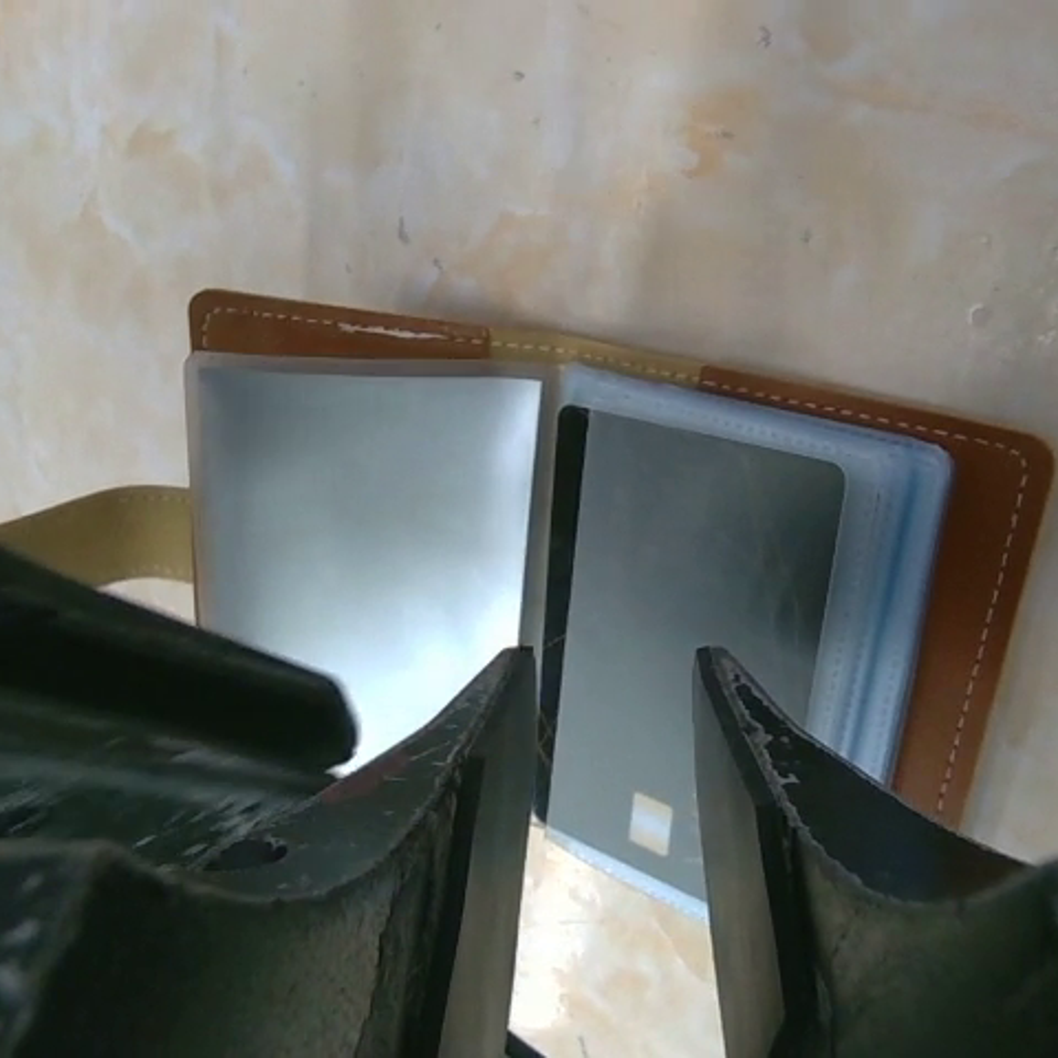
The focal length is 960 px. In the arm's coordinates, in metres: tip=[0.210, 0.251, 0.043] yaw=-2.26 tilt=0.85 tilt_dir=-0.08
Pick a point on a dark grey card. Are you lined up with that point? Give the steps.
Dark grey card: pixel (695, 516)
Where the gripper would land, going straight down: (677, 634)
Error right in the image ~ 0.003 m
Error up in the image ~ 0.021 m
Image right, in the arm's axes = (cos(yaw), sin(yaw)) = (cos(-2.26), sin(-2.26)) = (-0.636, -0.772)
Image up, in the arm's axes = (-sin(yaw), cos(yaw)) = (0.772, -0.636)
Move = error right * image right + error up * image up = 0.003 * (-0.636, -0.772) + 0.021 * (0.772, -0.636) = (0.014, -0.016) m
Goal = tip + move = (0.210, 0.251) + (0.014, -0.016) = (0.224, 0.235) m
Distance to move = sqrt(0.014**2 + (-0.016)**2) = 0.021 m
Lined up (within 0.02 m)? 0.021 >= 0.02, so no
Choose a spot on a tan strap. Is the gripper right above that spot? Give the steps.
Tan strap: pixel (111, 538)
Where the gripper would land, going straight down: (677, 634)
Error right in the image ~ -0.116 m
Error up in the image ~ 0.009 m
Image right, in the arm's axes = (cos(yaw), sin(yaw)) = (cos(-2.26), sin(-2.26)) = (-0.636, -0.772)
Image up, in the arm's axes = (-sin(yaw), cos(yaw)) = (0.772, -0.636)
Move = error right * image right + error up * image up = -0.116 * (-0.636, -0.772) + 0.009 * (0.772, -0.636) = (0.081, 0.084) m
Goal = tip + move = (0.210, 0.251) + (0.081, 0.084) = (0.291, 0.335) m
Distance to move = sqrt(0.081**2 + 0.084**2) = 0.117 m
Lined up (within 0.02 m)? 0.117 >= 0.02, so no
